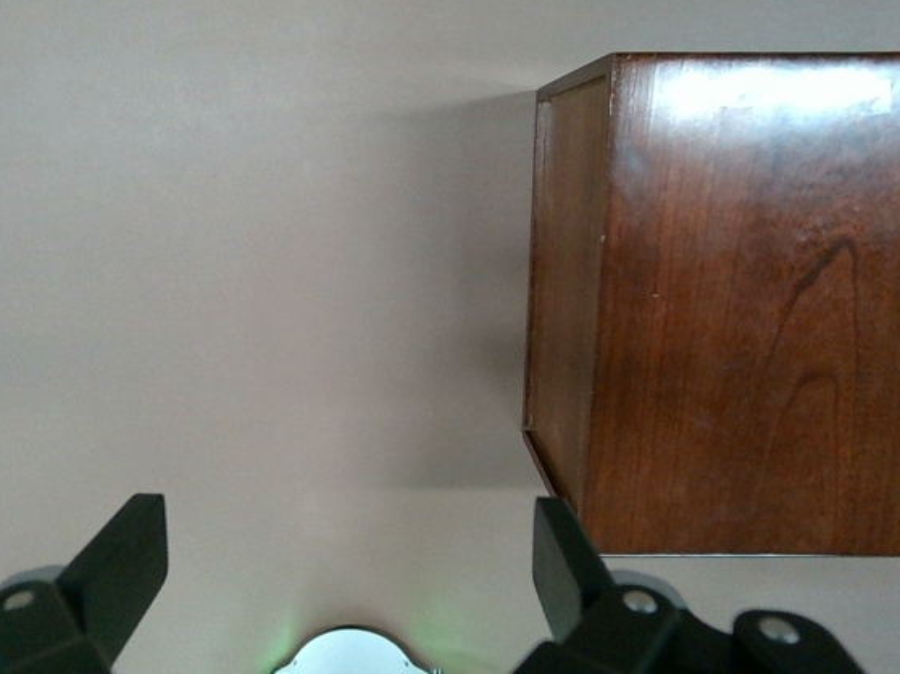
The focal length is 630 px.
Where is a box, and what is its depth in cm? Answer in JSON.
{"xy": [721, 287], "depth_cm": 40.4}
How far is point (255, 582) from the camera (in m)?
0.690
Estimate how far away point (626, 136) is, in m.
0.385
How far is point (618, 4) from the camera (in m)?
0.565
